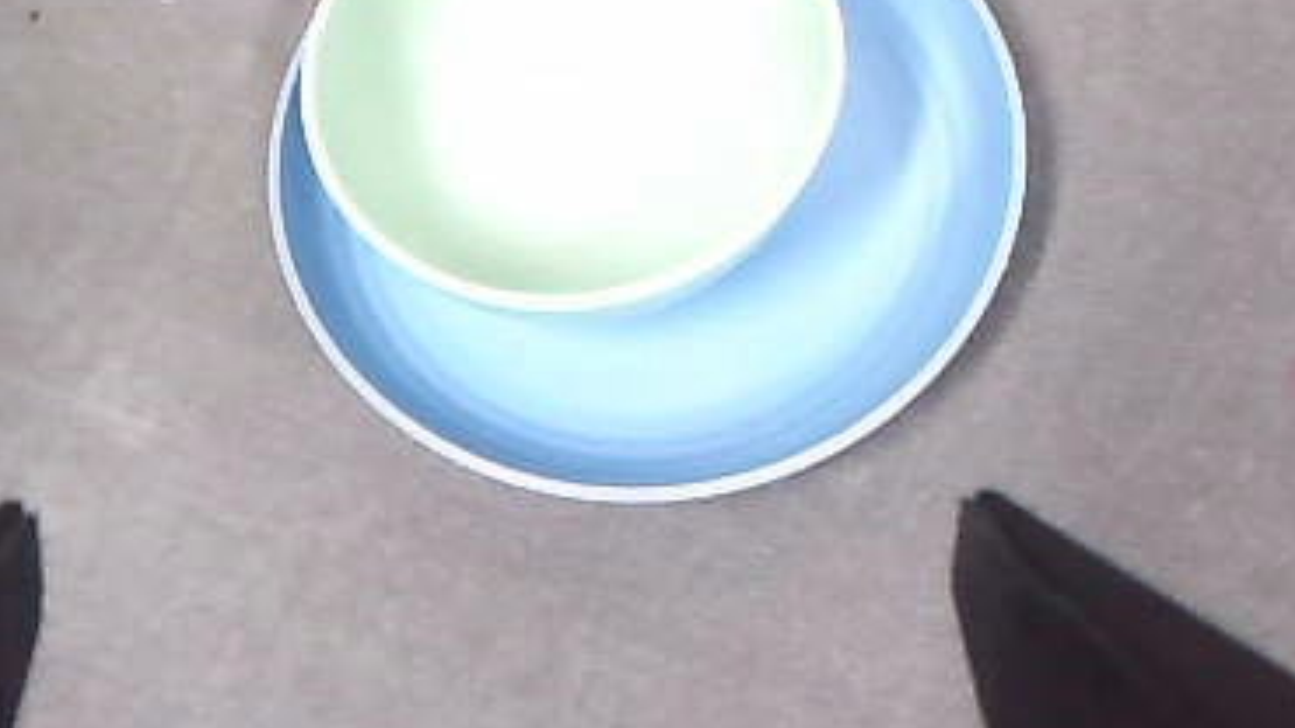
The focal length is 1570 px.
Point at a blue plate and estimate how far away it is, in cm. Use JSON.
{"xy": [705, 393], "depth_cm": 40.8}
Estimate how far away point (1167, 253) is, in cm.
41.1
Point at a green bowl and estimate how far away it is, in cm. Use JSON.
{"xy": [575, 54], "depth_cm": 46.1}
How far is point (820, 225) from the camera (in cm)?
42.9
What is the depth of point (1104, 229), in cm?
41.7
